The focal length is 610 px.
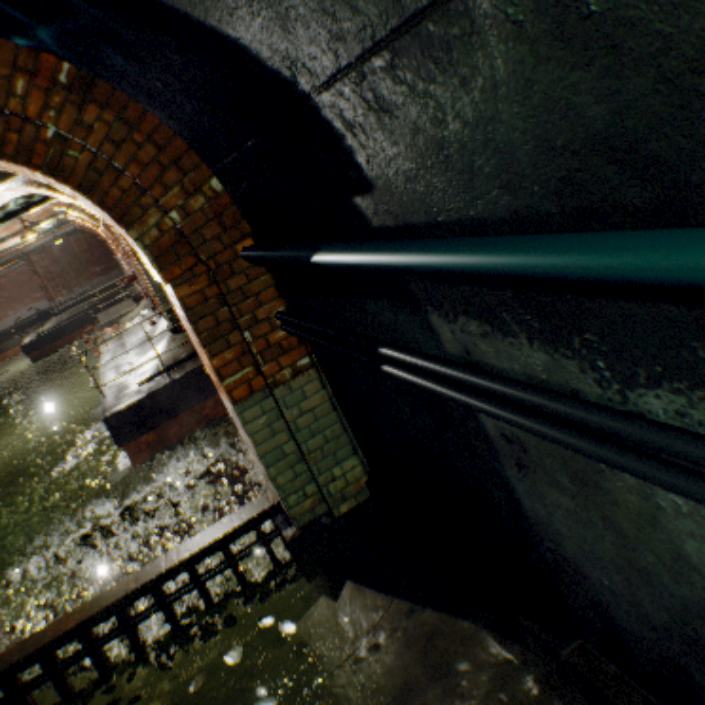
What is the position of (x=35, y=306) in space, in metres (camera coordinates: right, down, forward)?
(-24.31, -3.58, 43.05)

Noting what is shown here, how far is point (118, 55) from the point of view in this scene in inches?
114

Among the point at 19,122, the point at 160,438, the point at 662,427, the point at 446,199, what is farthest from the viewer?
the point at 160,438

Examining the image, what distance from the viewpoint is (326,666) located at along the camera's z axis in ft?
13.1

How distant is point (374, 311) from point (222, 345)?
1.69 m

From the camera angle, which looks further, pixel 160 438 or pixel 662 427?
pixel 160 438

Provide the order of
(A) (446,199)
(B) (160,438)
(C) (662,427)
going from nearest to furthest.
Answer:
(C) (662,427) < (A) (446,199) < (B) (160,438)

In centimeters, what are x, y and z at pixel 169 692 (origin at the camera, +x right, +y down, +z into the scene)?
(-137, 247, 450)

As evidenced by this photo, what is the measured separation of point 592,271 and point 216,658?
442 cm

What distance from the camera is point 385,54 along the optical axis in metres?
1.55

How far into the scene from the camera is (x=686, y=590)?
1962mm

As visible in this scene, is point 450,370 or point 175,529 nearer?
point 450,370

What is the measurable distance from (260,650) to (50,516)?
70.3ft

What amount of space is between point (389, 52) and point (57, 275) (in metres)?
37.9

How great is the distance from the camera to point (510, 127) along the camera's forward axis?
4.60 feet

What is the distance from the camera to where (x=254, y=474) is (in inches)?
258

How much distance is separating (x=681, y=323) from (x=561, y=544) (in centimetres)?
140

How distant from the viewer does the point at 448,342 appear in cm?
239

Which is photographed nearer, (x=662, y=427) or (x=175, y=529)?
(x=662, y=427)

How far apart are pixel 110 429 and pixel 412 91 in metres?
11.1

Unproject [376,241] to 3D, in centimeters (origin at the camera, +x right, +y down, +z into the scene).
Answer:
(7, -40, 216)

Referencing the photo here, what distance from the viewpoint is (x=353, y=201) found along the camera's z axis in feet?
7.72

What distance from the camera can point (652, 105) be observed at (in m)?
1.10
